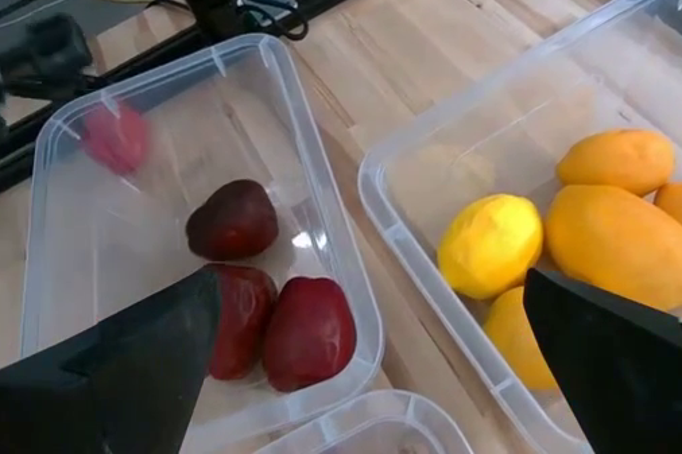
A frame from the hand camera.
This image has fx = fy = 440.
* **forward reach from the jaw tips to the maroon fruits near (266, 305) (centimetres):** 18.0
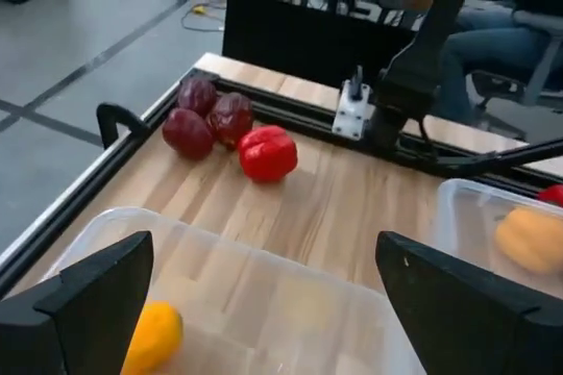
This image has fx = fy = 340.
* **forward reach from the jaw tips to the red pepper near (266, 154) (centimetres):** 37.3
